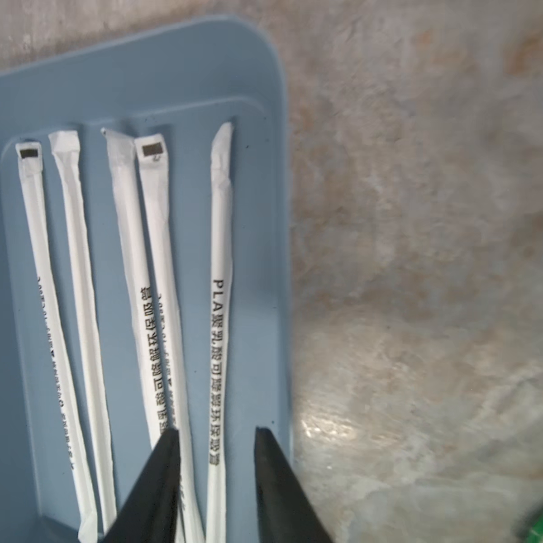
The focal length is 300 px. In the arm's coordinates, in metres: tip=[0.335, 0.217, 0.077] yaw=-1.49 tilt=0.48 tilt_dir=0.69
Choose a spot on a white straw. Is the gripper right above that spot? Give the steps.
White straw: at (222, 189)
Where the gripper would land: (265, 370)
Offset right in the picture ≈ -0.019 m
Offset up in the picture ≈ 0.082 m
Picture right, in the arm's axes = (cos(yaw), sin(yaw)) = (cos(-1.49), sin(-1.49)) = (0.081, -0.997)
Picture up, in the arm's axes = (-sin(yaw), cos(yaw)) = (0.997, 0.081)
Move = offset right × picture right + offset up × picture up = -0.019 × (0.081, -0.997) + 0.082 × (0.997, 0.081) = (0.080, 0.026) m
New position = tip + move = (0.335, 0.217) + (0.080, 0.026) = (0.415, 0.243) m
Length of the move = √(0.080² + 0.026²) = 0.084 m
Lined up (within 0.02 m)? 0.084 ≥ 0.02, so no
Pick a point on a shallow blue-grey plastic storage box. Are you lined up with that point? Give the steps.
Shallow blue-grey plastic storage box: at (183, 78)
Where the gripper would land: (265, 370)
Offset right in the picture ≈ -0.033 m
Offset up in the picture ≈ 0.124 m
Picture right, in the arm's axes = (cos(yaw), sin(yaw)) = (cos(-1.49), sin(-1.49)) = (0.081, -0.997)
Picture up, in the arm's axes = (-sin(yaw), cos(yaw)) = (0.997, 0.081)
Move = offset right × picture right + offset up × picture up = -0.033 × (0.081, -0.997) + 0.124 × (0.997, 0.081) = (0.121, 0.043) m
New position = tip + move = (0.335, 0.217) + (0.121, 0.043) = (0.456, 0.260) m
Length of the move = √(0.121² + 0.043²) = 0.128 m
Lined up (within 0.02 m)? 0.128 ≥ 0.02, so no
